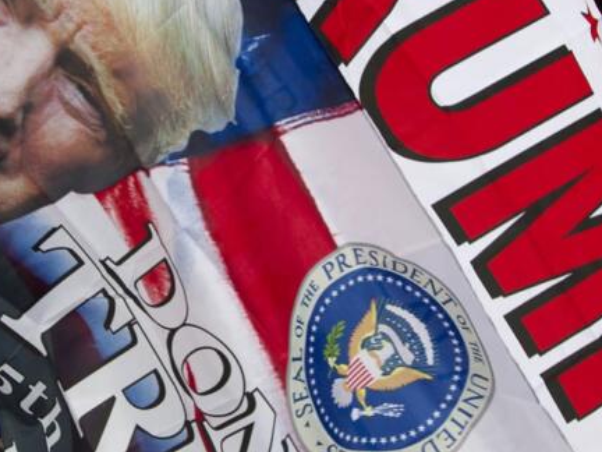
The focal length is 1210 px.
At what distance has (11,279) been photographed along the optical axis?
5.85 ft

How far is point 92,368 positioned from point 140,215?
0.25 m

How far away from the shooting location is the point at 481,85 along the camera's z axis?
1.92 metres

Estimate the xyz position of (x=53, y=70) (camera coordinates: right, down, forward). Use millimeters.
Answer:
(-349, -219, 1681)

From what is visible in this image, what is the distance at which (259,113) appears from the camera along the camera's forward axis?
171 centimetres

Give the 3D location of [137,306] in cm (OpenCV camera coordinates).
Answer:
(-24, 12, 176)

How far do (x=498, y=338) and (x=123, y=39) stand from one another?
2.22 ft

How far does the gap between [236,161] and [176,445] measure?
429 mm

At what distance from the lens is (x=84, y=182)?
1725 millimetres

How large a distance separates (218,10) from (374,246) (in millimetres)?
399

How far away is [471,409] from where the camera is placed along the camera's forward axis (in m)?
1.76

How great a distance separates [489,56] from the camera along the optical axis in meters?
1.93

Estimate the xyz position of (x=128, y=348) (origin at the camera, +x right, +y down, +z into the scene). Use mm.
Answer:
(-254, 179, 1779)

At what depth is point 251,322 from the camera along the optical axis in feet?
5.69

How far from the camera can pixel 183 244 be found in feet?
5.66

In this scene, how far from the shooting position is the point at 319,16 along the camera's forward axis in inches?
74.9

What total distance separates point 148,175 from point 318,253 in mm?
266

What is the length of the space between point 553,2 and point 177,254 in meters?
0.76
